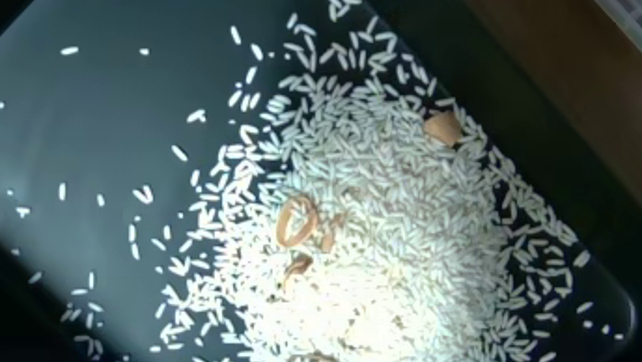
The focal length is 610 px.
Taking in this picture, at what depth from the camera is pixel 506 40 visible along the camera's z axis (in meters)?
0.235

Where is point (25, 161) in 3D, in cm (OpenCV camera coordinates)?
(-10.9, -0.8, 21.1)

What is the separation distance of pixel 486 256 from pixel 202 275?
4.20 inches

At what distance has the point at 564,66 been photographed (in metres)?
0.238

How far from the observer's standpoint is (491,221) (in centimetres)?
23.7

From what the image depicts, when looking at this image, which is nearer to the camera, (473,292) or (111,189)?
(111,189)

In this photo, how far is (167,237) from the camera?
0.220m

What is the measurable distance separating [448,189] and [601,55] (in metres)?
0.074

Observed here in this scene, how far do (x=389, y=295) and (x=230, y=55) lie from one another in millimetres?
106

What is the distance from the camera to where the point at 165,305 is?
0.730ft

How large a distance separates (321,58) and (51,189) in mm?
110

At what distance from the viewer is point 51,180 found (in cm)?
21.3

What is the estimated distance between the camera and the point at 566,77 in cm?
23.9

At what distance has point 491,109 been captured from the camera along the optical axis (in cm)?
22.4

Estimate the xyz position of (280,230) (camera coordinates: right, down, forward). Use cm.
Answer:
(-1.5, 1.8, 22.4)

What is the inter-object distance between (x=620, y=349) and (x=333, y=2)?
0.172 m

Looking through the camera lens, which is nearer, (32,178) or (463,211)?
(32,178)

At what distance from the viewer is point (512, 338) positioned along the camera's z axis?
0.794 feet

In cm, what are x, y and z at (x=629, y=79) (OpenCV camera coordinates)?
(11.1, -3.7, 24.2)
